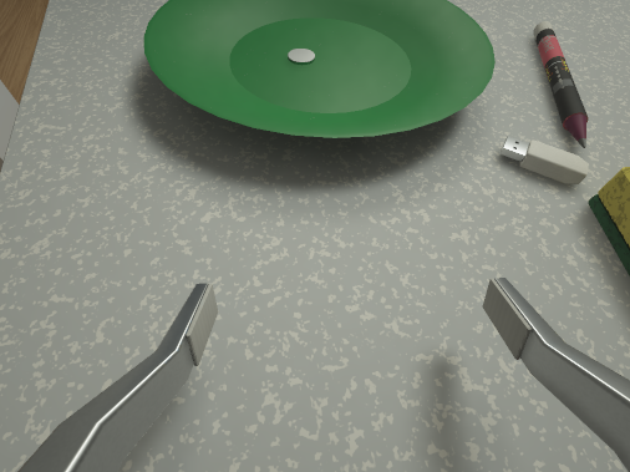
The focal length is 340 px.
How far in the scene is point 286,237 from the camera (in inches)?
6.00

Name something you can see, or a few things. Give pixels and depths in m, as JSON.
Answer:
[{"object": "marker", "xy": [562, 82], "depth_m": 0.216}, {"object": "plate", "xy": [352, 37], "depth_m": 0.254}, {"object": "USB stick", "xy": [545, 160], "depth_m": 0.175}, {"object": "coin", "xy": [301, 56], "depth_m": 0.231}]

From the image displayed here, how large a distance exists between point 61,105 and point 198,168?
0.10 meters

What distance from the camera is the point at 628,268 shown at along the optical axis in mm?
147

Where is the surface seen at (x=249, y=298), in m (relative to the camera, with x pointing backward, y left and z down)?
(-0.135, 0.026, 0.024)

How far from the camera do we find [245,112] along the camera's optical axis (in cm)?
17.6

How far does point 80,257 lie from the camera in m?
0.14

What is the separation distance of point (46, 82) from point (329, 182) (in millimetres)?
189

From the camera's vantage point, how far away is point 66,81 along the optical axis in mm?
214

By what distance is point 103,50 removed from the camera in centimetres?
23.7

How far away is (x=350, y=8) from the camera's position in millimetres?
273

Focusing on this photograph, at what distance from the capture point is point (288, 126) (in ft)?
0.55

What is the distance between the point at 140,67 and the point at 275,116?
0.371ft

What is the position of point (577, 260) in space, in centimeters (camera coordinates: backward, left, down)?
(-15.1, -11.7, 1.1)
